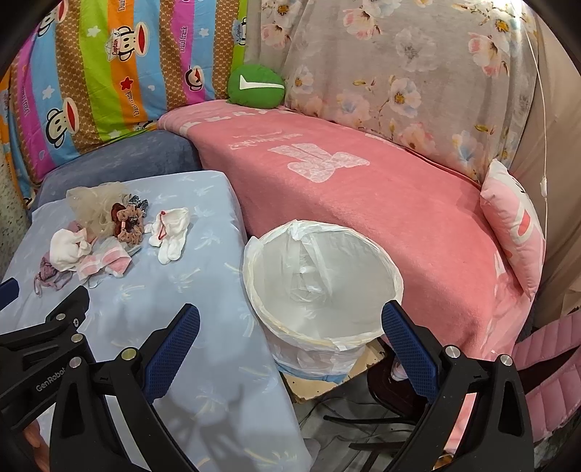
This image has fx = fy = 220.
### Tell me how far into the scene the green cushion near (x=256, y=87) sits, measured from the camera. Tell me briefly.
Close to 1057 mm.

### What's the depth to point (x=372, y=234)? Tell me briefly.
It's about 396 mm away.

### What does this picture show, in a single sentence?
A robot's black grippers reach into a room where crumpled cloth items lie on a pale blue-grey covered table, next to a white-lined bin and a bed with a pink cover, with colourful and floral curtains behind.

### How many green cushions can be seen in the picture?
There is one green cushion.

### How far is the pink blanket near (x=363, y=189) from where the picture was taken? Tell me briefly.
That's 499 mm.

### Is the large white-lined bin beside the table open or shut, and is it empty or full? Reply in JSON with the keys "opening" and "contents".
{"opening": "open", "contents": "empty"}

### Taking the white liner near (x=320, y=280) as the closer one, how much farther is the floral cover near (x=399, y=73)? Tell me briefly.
Something like 156 mm.

